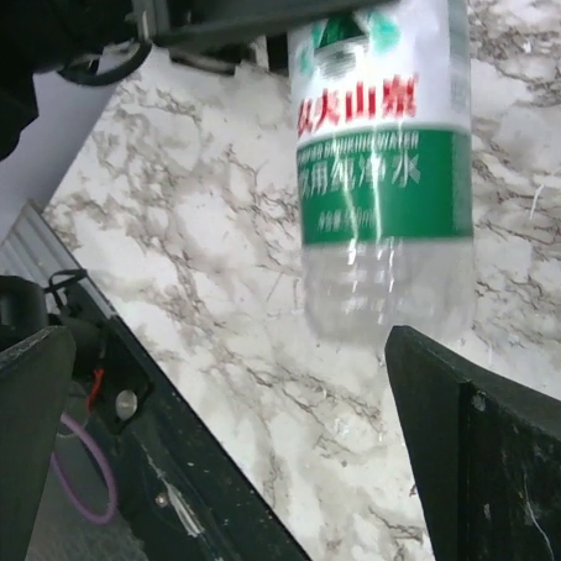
Q1. Okay, and how long is the dark green label at 383,178?
A1. 5.8 centimetres

Q2. would the dark green label at 383,178 be more than 9 centimetres across
A2. nope

Q3. If you measured straight from the dark green label at 383,178 to the bottle at 379,58 with a ruler, what would you get?
A3. 3.9 centimetres

Q4. Find the distance between the dark green label at 383,178 and the camera.
A4. 17.4 centimetres

